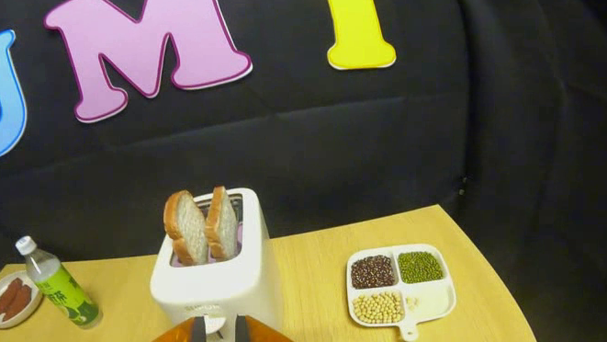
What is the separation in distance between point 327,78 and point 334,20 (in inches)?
5.44

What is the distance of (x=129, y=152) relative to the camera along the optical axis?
509 mm

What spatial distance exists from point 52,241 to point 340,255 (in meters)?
0.674

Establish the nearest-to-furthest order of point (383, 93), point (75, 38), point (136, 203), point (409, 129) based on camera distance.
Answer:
1. point (75, 38)
2. point (136, 203)
3. point (383, 93)
4. point (409, 129)

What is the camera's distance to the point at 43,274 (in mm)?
277

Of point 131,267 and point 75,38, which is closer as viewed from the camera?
point 75,38

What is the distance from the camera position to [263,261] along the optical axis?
294 mm

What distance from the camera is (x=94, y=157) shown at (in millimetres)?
489

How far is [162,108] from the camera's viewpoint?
497 millimetres

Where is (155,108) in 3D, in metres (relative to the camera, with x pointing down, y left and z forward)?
(-0.137, 0.262, 0.492)

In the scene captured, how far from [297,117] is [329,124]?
68 millimetres

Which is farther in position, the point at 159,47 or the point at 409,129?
the point at 409,129

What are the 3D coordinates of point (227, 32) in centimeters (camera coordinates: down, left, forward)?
(-28.7, 11.7, 47.5)

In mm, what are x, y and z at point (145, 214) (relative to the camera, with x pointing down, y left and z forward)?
(104, 332, 569)

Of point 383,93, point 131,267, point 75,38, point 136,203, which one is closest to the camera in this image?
point 75,38

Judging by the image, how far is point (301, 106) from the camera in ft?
1.882

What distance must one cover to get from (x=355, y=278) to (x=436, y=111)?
49.8 centimetres

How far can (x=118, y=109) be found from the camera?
0.470 meters

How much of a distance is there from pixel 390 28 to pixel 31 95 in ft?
2.452

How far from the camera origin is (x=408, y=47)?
23.01 inches

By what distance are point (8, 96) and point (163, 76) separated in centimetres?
34.9

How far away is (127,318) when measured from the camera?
0.367m

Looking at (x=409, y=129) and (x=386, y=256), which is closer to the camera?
(x=386, y=256)
